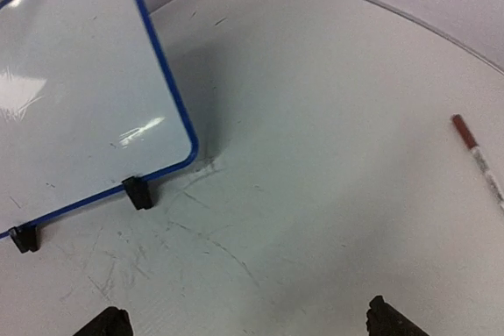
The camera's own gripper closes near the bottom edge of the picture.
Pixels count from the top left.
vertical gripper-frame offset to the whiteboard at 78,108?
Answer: 3.7 cm up
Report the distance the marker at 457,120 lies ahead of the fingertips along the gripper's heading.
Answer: approximately 20.1 cm
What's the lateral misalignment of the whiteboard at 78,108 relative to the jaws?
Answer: 14.4 cm to the left
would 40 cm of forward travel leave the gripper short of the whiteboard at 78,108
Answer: no
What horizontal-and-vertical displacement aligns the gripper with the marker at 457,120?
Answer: 22.5 cm to the right and 2.1 cm up
